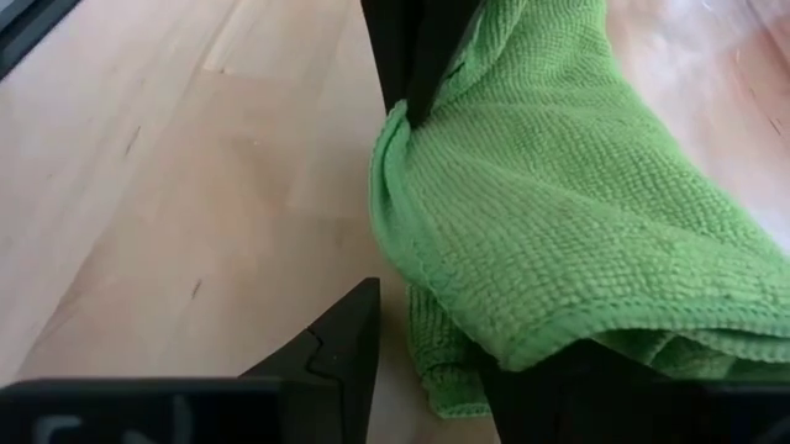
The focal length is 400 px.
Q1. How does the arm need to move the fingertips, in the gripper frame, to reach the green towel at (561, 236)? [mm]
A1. Right by 22 mm, up by 26 mm and back by 24 mm

